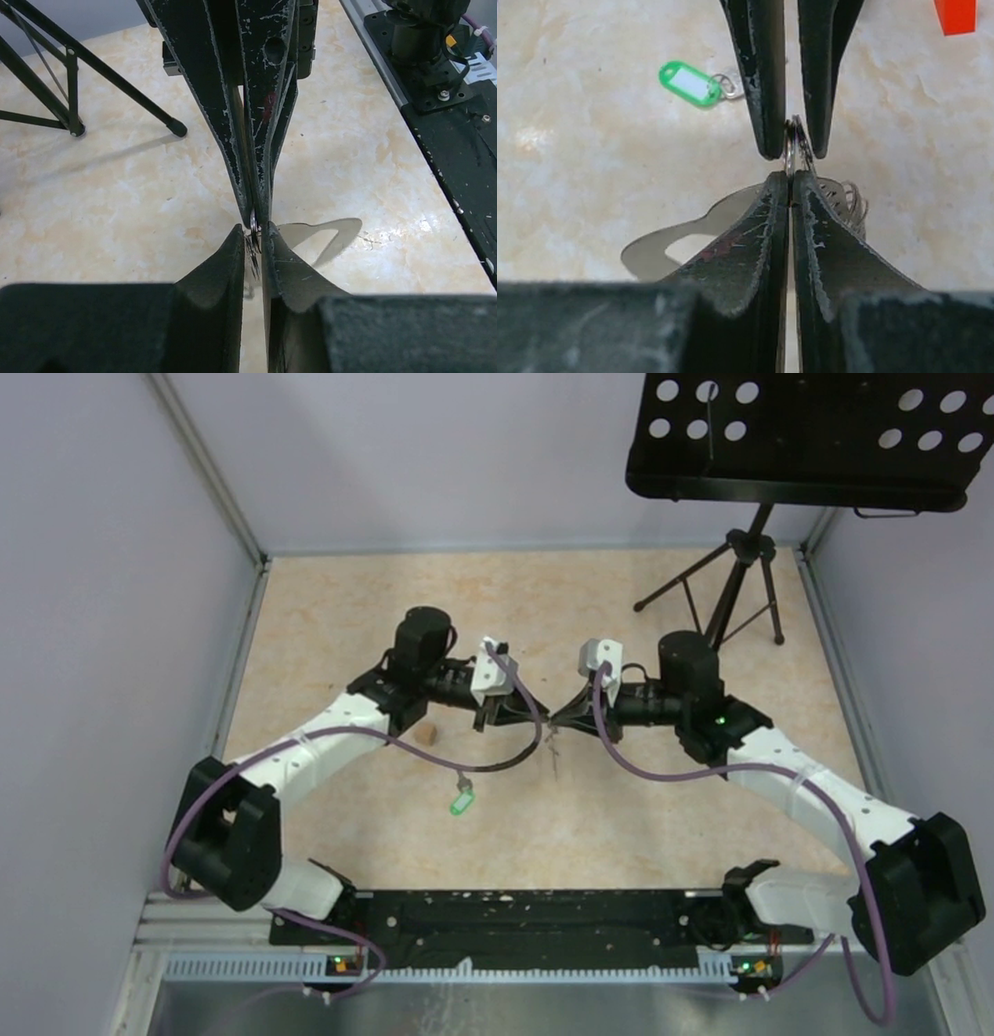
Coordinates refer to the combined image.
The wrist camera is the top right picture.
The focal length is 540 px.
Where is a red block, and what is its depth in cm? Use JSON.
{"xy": [955, 0], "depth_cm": 40.0}
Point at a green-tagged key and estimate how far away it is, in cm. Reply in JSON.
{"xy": [690, 82], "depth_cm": 38.0}
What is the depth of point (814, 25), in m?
0.124
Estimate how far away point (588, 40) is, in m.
0.395
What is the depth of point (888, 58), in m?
0.399
